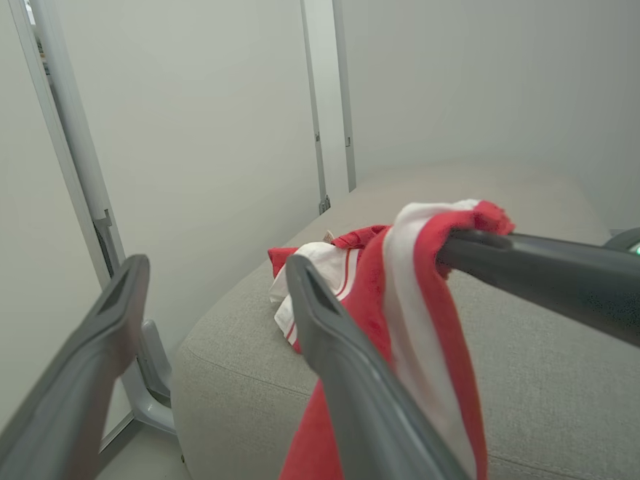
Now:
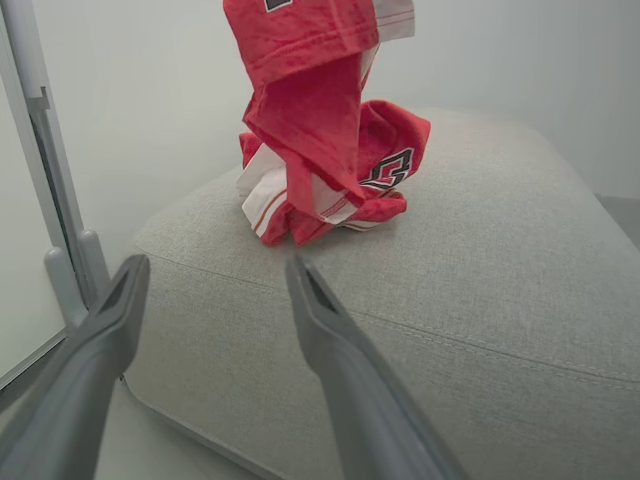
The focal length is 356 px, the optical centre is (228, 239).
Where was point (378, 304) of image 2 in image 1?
hidden
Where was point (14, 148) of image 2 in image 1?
[86, 263]
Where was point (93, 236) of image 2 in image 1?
[152, 326]
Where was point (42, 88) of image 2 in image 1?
[105, 210]
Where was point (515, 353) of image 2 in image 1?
[517, 460]
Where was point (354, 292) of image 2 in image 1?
hidden
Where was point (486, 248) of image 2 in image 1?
[494, 351]
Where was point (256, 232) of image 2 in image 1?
[288, 340]
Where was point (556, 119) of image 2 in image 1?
[594, 166]
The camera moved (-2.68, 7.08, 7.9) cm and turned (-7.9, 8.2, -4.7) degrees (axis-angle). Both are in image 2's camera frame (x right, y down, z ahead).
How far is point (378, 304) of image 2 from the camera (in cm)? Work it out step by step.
Same point in image 1: hidden, so can't triangulate
Depth by eye ≈ 28.8 cm
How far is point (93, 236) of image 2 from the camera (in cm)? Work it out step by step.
Same point in image 1: (152, 326)
Lens distortion: small
With the camera's turn undone = (152, 326) rotated by (7.9, -8.2, 4.7) degrees = (94, 269)
Disparity in y = 269 - 236 = 33 px
Pixels from centre = 269 - 239 = 30 px
Depth = (focal length · move down - pixels from centre · move ahead) / disparity = (356 · 7.08 - 30 · 7.9) / 33 = (2520.48 - 237) / 33 = 2283.48 / 33 = 69.2 cm
